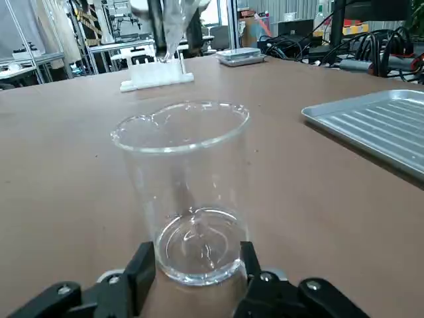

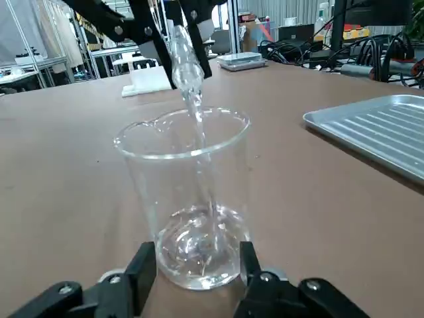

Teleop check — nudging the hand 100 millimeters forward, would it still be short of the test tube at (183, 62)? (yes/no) No.
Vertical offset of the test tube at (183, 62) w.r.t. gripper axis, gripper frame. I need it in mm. 124 millimeters up.
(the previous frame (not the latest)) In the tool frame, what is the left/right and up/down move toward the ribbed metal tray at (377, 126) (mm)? 221 millimeters to the right, 78 millimeters up.
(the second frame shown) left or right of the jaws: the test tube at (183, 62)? Left.
